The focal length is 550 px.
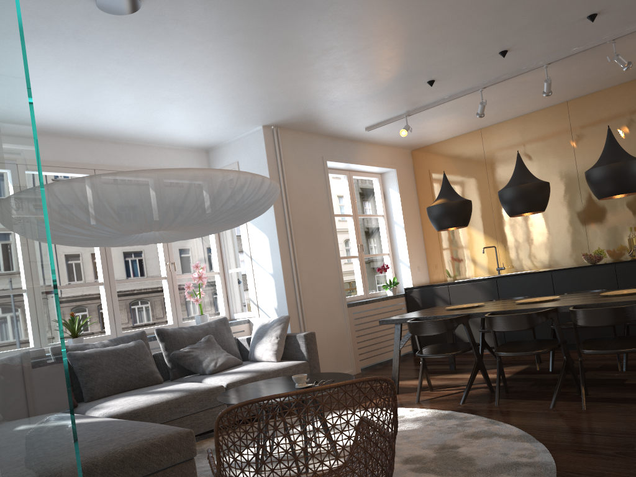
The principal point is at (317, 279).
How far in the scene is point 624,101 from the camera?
5969 mm

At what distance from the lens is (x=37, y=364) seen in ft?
4.14

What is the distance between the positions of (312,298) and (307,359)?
109 cm

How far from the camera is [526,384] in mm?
4621

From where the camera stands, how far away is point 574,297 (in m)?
4.49

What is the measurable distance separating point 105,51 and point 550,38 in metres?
3.43

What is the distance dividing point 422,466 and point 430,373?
280 cm

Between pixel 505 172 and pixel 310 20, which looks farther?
pixel 505 172

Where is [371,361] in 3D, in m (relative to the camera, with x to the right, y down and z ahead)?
(0.64, 0.98, 6.57)

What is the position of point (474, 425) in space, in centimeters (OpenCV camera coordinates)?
(103, 96, 362)

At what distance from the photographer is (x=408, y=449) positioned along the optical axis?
3.28 m

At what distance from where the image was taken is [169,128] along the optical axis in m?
5.38

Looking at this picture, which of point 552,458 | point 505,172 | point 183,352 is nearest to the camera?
point 552,458

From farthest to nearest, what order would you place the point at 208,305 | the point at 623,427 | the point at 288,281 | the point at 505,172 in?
the point at 208,305 → the point at 505,172 → the point at 288,281 → the point at 623,427

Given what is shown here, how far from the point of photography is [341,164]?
6.69m

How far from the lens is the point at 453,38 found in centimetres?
420

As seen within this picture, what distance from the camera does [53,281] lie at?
1169 millimetres

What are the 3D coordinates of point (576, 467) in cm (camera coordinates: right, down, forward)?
(126, 92, 269)

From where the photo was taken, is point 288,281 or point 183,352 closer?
point 183,352

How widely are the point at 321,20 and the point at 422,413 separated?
2.84 metres

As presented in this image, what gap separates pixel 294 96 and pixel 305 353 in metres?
2.33

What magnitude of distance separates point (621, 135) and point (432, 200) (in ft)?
7.93

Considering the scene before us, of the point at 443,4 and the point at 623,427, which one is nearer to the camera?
the point at 623,427
